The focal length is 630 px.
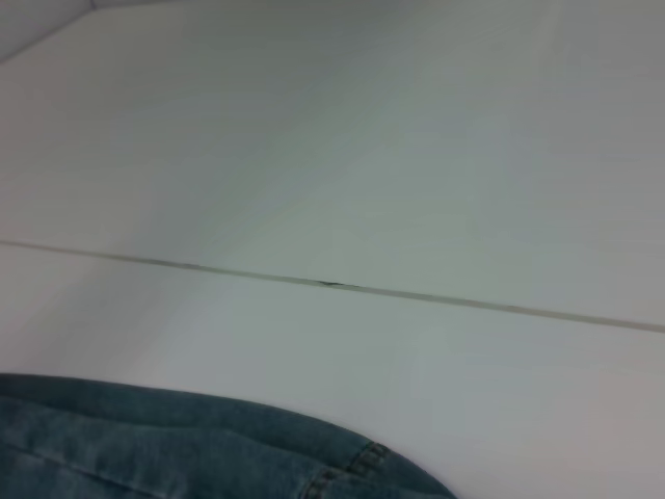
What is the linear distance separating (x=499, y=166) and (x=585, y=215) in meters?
0.09

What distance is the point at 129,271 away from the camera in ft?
1.52

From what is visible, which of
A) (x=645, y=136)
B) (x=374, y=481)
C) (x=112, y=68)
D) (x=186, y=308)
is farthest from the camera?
(x=112, y=68)

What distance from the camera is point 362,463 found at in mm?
282

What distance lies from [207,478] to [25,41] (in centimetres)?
91.0

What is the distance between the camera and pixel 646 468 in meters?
0.28

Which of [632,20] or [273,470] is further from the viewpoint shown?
[632,20]

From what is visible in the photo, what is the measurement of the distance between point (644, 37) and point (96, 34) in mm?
769

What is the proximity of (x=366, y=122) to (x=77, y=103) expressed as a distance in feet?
1.26

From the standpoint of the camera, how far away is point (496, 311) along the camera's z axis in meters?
0.37

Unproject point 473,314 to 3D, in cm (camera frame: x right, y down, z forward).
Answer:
(7.8, 3.7, 36.7)

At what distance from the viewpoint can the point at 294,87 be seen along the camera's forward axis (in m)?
0.68

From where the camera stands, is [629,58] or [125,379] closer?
[125,379]

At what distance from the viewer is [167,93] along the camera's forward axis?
0.73m

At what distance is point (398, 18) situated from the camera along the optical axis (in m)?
0.79

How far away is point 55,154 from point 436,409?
0.51 meters

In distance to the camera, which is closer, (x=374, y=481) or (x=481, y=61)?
(x=374, y=481)

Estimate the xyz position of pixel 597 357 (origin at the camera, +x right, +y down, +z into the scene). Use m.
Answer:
(0.134, 0.055, 0.328)

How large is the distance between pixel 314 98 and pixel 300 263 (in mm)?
269

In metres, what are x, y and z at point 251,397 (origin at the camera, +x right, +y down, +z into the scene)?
(-0.048, 0.081, 0.349)

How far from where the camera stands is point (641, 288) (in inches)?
14.15

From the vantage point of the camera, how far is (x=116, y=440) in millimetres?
316

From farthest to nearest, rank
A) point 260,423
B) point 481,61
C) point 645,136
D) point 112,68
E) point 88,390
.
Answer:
1. point 112,68
2. point 481,61
3. point 645,136
4. point 88,390
5. point 260,423
